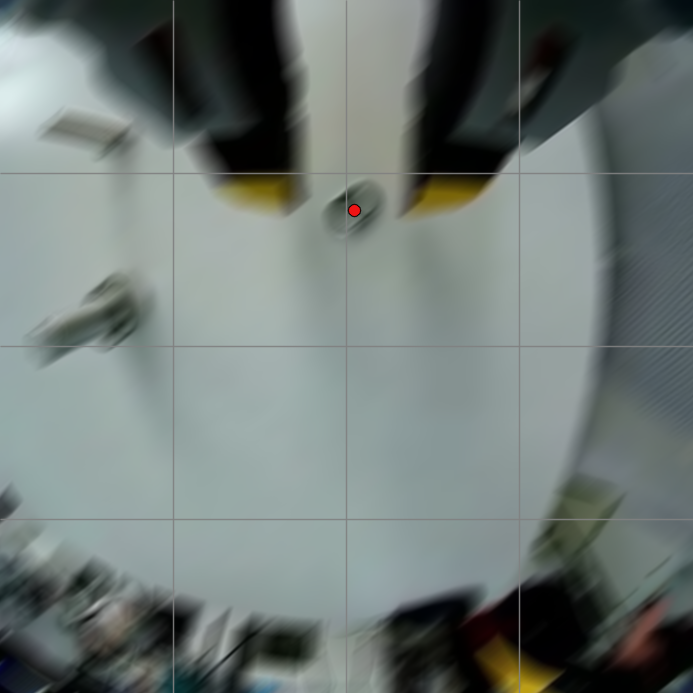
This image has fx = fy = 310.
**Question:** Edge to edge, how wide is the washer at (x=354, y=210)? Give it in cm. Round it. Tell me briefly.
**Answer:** The width across the washer at (x=354, y=210) works out to 2 cm.

